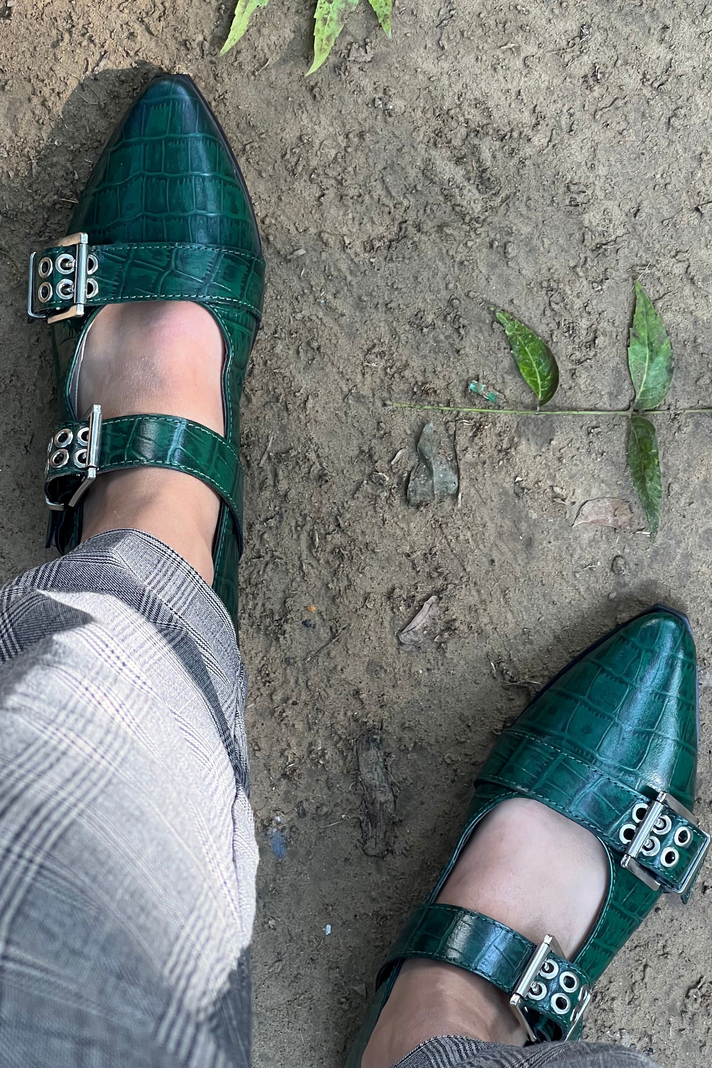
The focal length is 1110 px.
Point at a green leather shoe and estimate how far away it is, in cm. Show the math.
Position in the image: (156, 254)
Edge pixels: (173, 75), (233, 617)
Apparent size = √((233 − 173)² + (617 − 75)²) = 545 px
Real size ≈ 23.3 cm
Depth = focal length × real size ÷ apparent size = 1110 × 23.3 ÷ 545 = 47.5 cm
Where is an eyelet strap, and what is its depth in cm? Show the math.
Position in the image: (139, 276)
Edge pixels: (30, 278), (263, 276)
Apparent size = √((263 − 30)² + (278 − 276)²) = 233 px
Real size ≈ 9.9 cm
Depth = focal length × real size ÷ apparent size = 1110 × 9.9 ÷ 233 = 47.2 cm
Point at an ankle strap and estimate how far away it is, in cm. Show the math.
Position in the image: (501, 967)
Edge pixels: (409, 920), (584, 1009)
Apparent size = √((584 − 409)² + (1009 − 920)²) = 196 px
Real size ≈ 7.9 cm
Depth = focal length × real size ÷ apparent size = 1110 × 7.9 ÷ 196 = 44.7 cm
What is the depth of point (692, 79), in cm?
47.4
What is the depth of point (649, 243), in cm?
47.9
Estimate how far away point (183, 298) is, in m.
0.473
